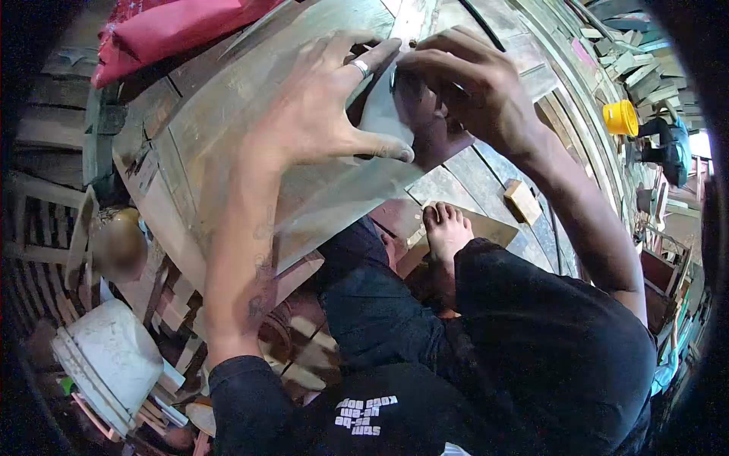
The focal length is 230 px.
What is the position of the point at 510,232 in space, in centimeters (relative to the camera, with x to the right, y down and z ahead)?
(36.3, -0.3, 48.8)

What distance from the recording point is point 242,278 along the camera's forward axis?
0.20m

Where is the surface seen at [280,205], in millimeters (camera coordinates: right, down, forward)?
(-87, -29, 238)

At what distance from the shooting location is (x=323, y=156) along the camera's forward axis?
0.19 meters

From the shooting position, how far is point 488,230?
0.56 metres

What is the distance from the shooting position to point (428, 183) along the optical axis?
0.93 meters

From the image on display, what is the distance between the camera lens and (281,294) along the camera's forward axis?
293mm

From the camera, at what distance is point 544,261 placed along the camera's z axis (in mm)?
1048

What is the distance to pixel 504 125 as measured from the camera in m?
0.14

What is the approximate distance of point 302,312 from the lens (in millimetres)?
1055

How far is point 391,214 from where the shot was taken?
0.96 metres

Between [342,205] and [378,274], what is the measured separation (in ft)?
0.65

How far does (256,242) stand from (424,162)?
0.19m

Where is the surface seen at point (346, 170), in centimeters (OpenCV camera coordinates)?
(-1.5, -6.5, 23.4)
